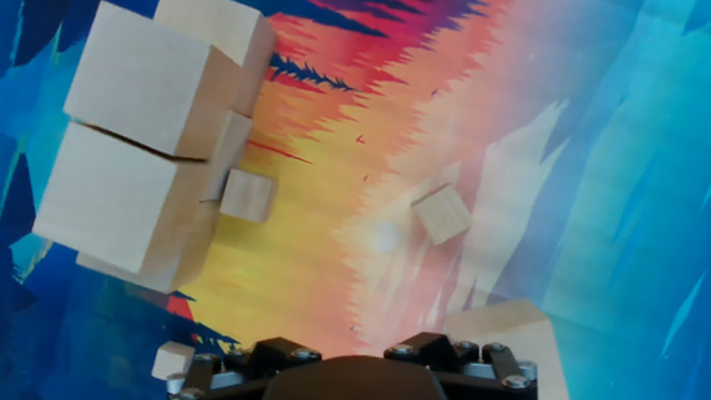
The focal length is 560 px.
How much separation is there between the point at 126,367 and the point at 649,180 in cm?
39.3

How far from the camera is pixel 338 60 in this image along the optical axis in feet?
1.28

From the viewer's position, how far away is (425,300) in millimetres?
398

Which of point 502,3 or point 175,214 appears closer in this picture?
point 175,214

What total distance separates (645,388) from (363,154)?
0.26 m

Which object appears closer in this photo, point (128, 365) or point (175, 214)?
point (175, 214)

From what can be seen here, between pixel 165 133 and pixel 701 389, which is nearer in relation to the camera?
pixel 165 133

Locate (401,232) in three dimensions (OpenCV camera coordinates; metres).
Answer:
(0.033, 0.023, 0.396)

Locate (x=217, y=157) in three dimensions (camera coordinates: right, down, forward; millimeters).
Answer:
(-84, -26, 339)

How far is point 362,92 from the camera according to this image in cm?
39.2

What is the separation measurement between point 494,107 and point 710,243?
177mm

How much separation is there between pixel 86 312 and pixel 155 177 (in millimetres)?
184

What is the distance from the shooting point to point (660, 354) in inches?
15.54

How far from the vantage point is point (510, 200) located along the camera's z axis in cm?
39.2

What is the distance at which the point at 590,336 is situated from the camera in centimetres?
39.6

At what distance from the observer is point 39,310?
407mm

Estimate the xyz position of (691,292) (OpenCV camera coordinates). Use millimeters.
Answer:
(235, 65, 392)

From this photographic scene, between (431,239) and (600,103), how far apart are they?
0.15m

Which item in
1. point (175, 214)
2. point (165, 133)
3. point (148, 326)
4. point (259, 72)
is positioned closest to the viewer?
point (165, 133)

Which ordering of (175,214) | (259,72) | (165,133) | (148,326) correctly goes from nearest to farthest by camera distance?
(165,133)
(175,214)
(259,72)
(148,326)

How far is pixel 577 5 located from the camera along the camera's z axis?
384 millimetres

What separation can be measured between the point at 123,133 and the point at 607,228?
317 millimetres

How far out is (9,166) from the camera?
402 millimetres
